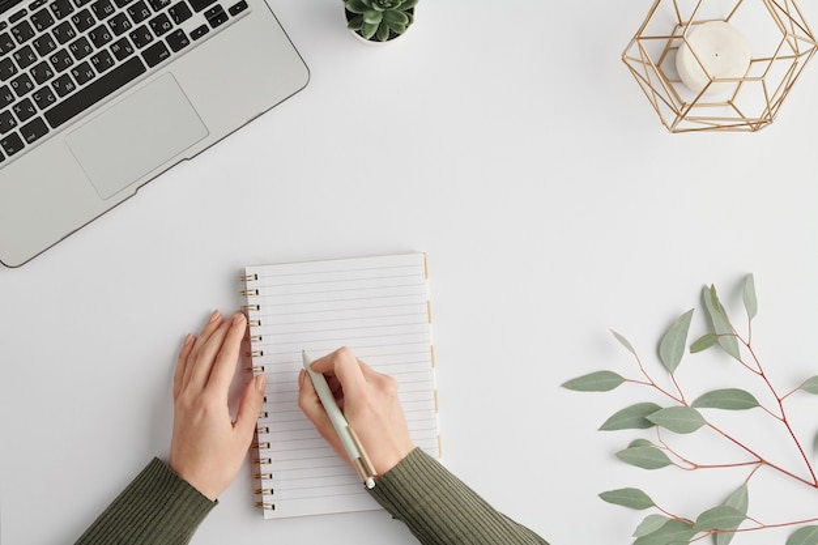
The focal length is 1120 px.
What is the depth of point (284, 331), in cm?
93.7
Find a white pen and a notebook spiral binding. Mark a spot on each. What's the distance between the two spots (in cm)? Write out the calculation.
White pen: pixel (341, 425), depth ≈ 90.8 cm
Notebook spiral binding: pixel (258, 369), depth ≈ 93.8 cm
Offset in the image plane ≈ 8.3 cm
Depth offset = 93.8 - 90.8 = 3.0 cm
Straight-line distance = √(offset in the image plane² + depth offset²) = √(8.3² + 3.0²) = 8.8 cm
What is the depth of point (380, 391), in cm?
92.0
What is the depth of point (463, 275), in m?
0.947
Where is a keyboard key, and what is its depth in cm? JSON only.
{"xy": [96, 92], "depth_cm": 90.8}
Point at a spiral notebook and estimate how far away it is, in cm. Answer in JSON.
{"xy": [320, 330], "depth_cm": 93.9}
